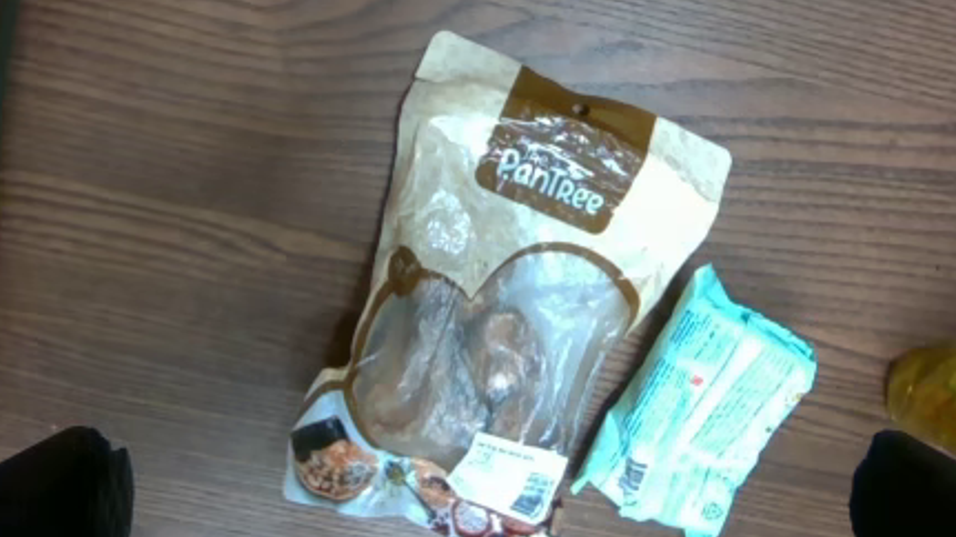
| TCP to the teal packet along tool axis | 19.8 cm |
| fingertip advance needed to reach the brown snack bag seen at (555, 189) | 23.8 cm |
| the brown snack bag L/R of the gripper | right |
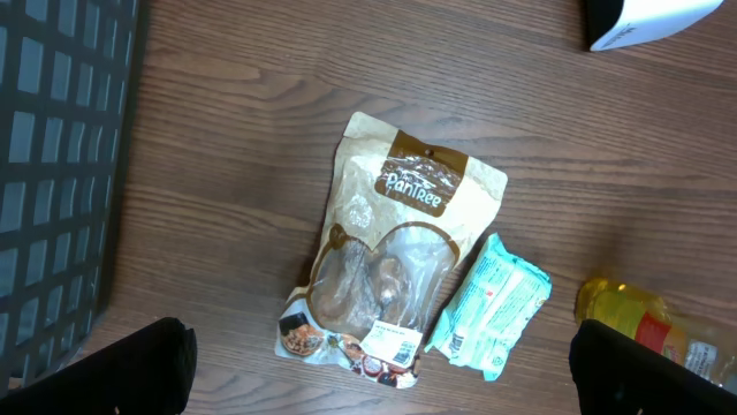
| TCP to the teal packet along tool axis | 19.9 cm |
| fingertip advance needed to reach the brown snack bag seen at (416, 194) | 23.8 cm |
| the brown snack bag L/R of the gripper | right |
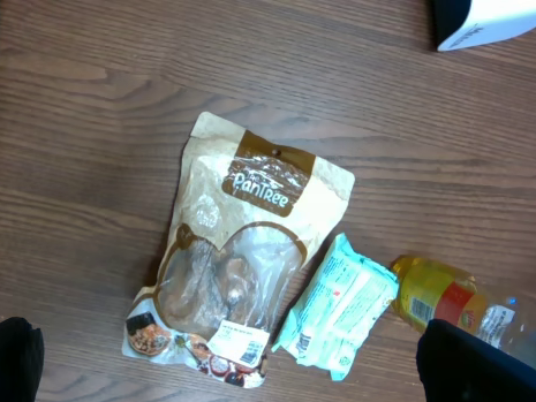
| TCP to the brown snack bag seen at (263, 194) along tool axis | 23.8 cm |
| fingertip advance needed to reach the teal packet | 19.8 cm |
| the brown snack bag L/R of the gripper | right |
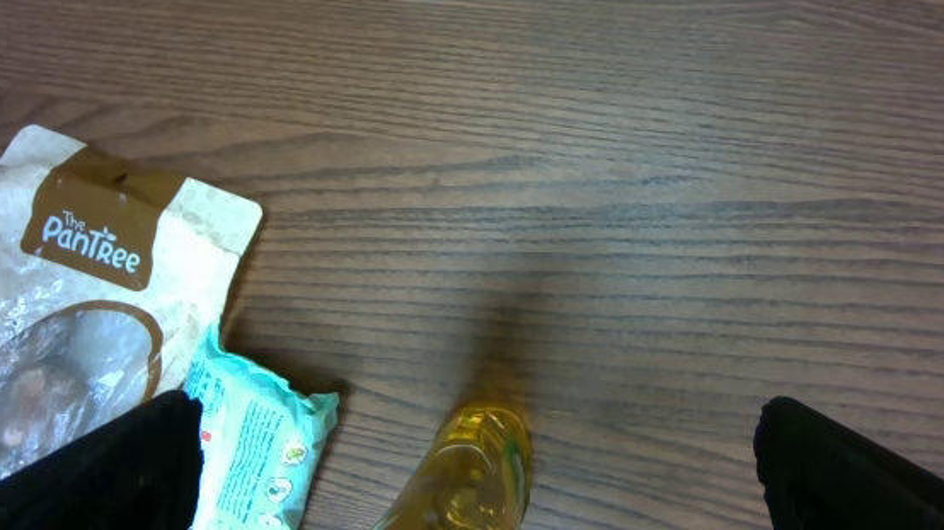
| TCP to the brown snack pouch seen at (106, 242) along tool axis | 17.5 cm |
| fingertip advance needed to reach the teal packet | 10.8 cm |
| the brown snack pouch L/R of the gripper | left |
